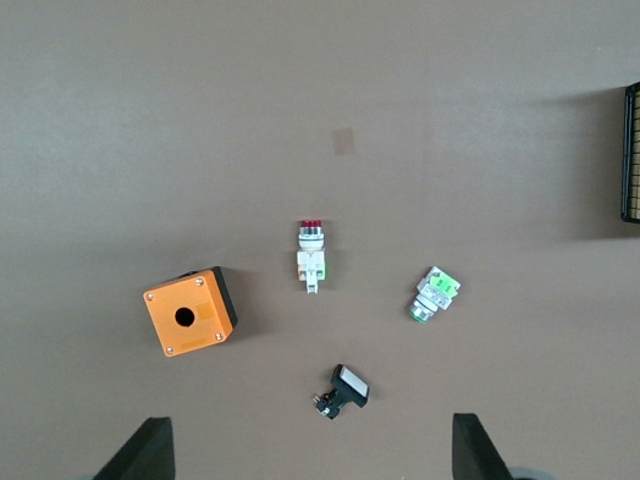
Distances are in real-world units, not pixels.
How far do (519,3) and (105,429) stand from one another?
0.720 m

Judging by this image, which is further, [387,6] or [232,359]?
[232,359]

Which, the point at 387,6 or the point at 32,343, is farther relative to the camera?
the point at 32,343

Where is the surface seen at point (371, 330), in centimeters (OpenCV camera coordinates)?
(6.4, 11.2, 58.0)

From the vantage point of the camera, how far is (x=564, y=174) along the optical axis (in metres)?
0.543

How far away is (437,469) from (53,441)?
1.636ft

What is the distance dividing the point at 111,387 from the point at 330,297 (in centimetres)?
30.1

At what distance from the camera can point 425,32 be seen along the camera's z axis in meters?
0.531

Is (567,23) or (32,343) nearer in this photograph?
(567,23)

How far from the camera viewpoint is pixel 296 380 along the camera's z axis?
59.3 cm

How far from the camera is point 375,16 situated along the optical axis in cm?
53.2

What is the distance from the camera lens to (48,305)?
0.596 meters

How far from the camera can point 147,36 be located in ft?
1.797

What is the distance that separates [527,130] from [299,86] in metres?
0.268

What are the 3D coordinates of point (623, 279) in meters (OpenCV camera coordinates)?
(0.371, 0.048, 0.555)

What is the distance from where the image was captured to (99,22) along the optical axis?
54.8 centimetres

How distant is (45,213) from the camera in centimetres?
58.1

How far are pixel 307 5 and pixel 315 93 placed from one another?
9.6cm

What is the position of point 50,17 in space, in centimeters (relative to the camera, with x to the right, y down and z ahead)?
(-30.3, -25.0, 55.0)

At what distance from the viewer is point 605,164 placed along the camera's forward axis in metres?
0.539

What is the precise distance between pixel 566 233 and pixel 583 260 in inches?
1.58
